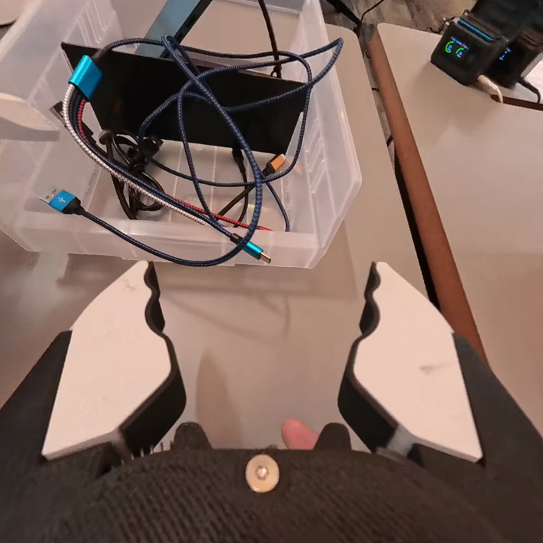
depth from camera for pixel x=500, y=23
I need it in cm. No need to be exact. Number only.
41

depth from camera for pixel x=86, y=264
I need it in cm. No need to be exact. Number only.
22

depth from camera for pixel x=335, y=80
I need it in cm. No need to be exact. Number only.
21

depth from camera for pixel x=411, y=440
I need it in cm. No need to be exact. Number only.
6

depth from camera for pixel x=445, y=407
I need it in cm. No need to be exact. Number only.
7

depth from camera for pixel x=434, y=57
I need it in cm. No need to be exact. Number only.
44

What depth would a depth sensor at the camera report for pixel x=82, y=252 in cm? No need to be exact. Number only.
19

